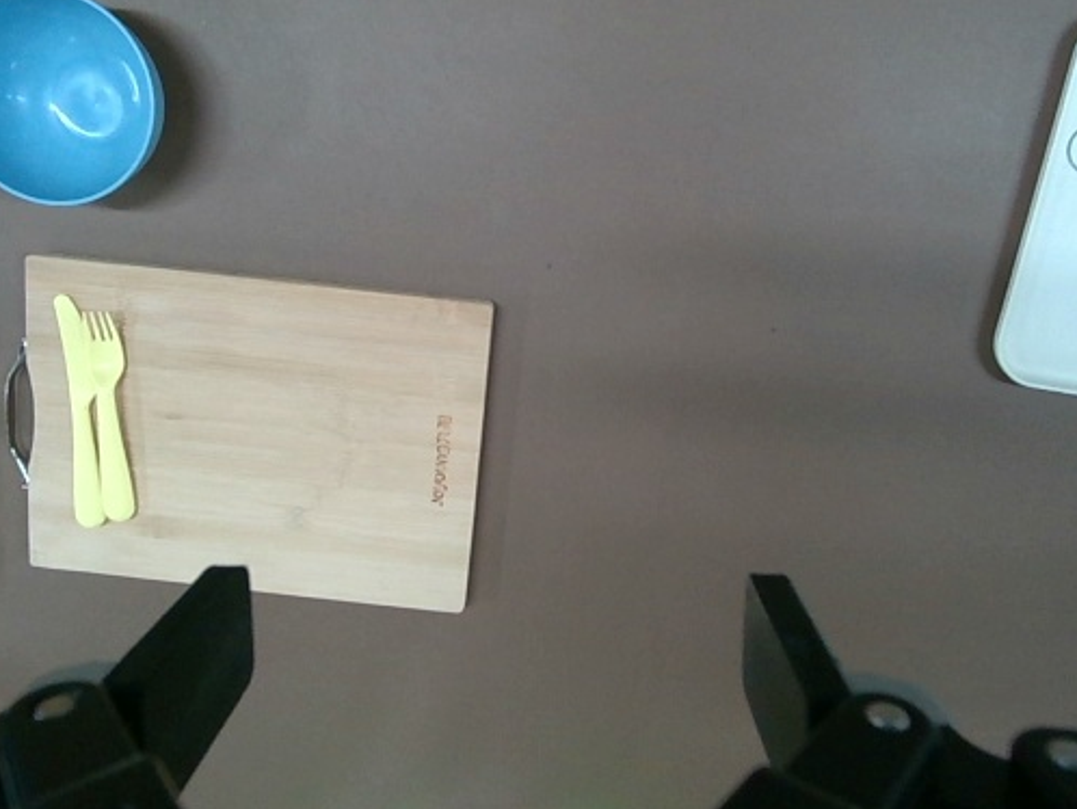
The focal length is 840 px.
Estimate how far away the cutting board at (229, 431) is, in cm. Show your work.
Actual span ≈ 32.3 cm
Edge pixels: (36, 412), (479, 457)
Span in pixels = sqrt((479 - 36)^2 + (457 - 412)^2) = 445 px
Distance from the camera = focal length * actual span / span in pixels = 840 * 32.3 / 445 = 61.0 cm
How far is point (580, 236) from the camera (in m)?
0.591
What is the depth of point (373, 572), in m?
0.627
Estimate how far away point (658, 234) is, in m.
0.591
